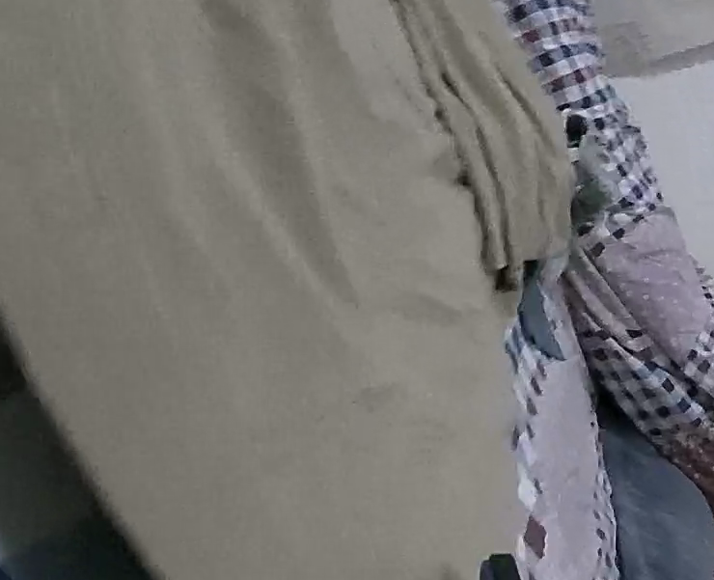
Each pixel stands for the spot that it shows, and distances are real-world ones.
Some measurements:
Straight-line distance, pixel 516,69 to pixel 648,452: 80 centimeters.
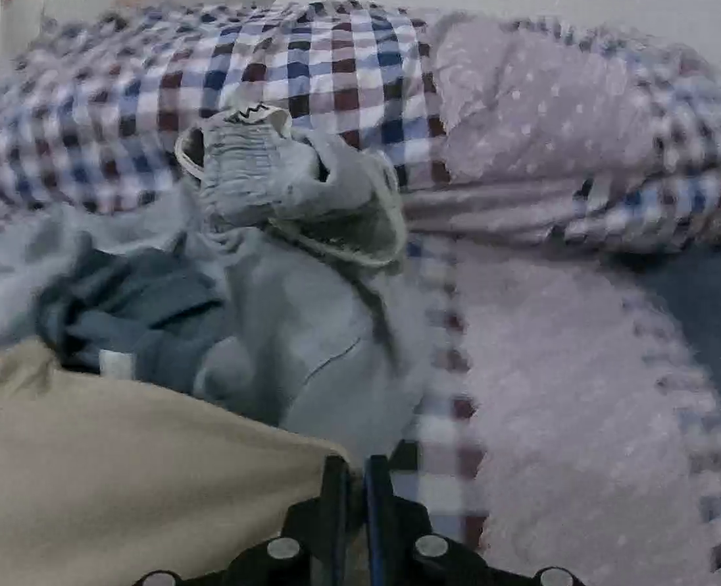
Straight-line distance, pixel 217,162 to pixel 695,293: 58 centimeters.
